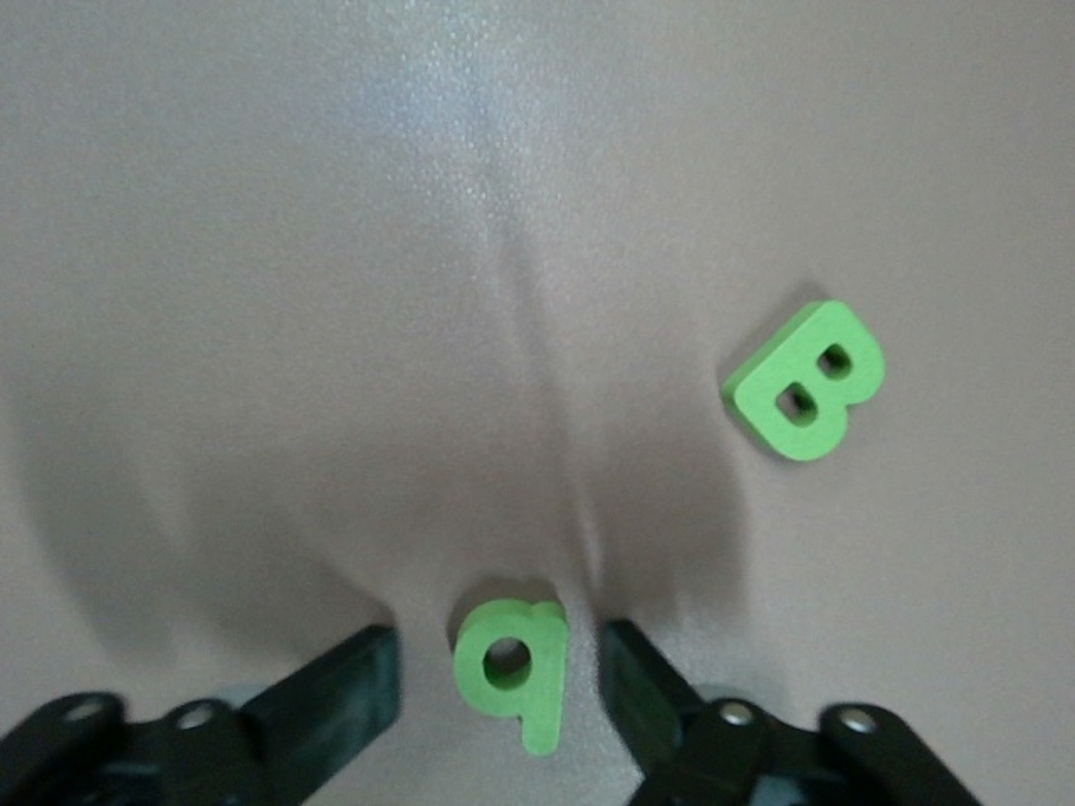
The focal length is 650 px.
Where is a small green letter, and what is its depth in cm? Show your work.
Location: (528, 692)
Edges: (454, 671), (563, 679)
Span in pixels = √((563 − 454)² + (679 − 671)²) = 109 px
Real span ≈ 2.3 cm
Distance from the camera = focal length × real span ÷ span in pixels = 650 × 2.3 ÷ 109 = 13.7 cm
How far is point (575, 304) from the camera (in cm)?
13.8
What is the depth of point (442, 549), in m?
0.142
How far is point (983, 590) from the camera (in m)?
0.154
